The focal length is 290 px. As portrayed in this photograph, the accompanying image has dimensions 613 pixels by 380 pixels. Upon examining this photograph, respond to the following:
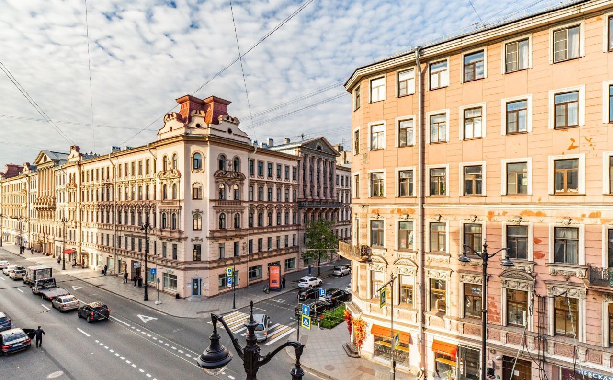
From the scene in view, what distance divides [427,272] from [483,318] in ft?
16.1

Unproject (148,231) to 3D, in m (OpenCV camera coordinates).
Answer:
(-18.77, 4.96, 34.94)

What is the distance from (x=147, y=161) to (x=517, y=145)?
3712 cm

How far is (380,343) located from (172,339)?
1481 cm

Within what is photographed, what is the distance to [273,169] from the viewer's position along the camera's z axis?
40.2 m

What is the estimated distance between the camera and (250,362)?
612 cm

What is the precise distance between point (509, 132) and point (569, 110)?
7.99ft

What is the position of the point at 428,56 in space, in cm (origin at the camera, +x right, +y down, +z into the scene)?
(709, -777, 1708)

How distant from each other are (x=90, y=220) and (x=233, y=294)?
31020 millimetres

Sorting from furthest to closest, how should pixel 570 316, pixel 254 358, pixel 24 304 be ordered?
pixel 24 304
pixel 570 316
pixel 254 358

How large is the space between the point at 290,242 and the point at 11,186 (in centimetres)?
8100

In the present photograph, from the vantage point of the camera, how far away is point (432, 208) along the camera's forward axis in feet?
55.9

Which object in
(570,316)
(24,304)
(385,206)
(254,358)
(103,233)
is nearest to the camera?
(254,358)

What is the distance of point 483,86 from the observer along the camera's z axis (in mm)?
15789

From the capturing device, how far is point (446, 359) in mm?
16219

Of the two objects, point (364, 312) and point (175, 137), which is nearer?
point (364, 312)

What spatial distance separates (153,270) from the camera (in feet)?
110

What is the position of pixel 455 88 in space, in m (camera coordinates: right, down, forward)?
(8.38, -5.69, 16.55)

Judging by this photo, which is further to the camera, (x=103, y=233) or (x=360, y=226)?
(x=103, y=233)

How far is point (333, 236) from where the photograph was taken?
42.7m

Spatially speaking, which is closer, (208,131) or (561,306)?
(561,306)

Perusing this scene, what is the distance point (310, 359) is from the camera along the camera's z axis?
19.3 metres

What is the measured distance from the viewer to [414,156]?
17.6 meters
